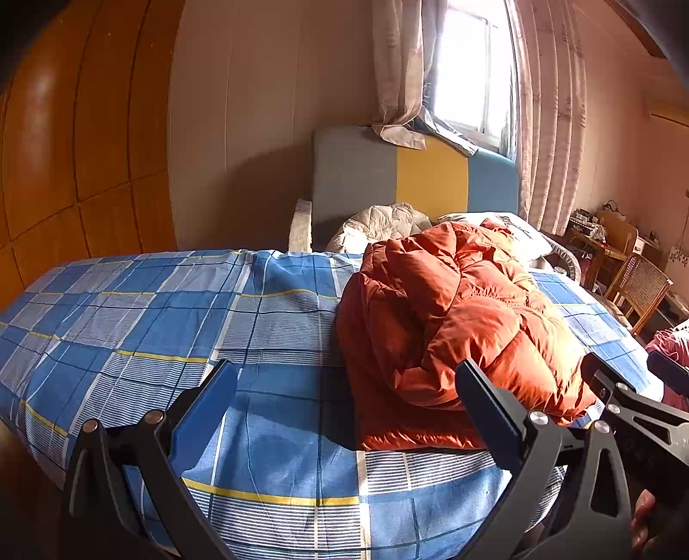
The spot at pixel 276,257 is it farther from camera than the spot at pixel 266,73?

No

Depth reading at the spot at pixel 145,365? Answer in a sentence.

The distance between the camera and the spot at pixel 145,365 comes out to 26.2 centimetres.

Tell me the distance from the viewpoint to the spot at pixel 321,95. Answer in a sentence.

The spot at pixel 321,95 has a depth from the camera of 109.0 centimetres.

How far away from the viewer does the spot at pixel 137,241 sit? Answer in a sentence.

The spot at pixel 137,241 lies at roughly 105.6 centimetres from the camera.

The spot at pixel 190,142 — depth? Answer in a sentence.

The z-distance from the camera to the spot at pixel 190,142 is 114.4 centimetres.

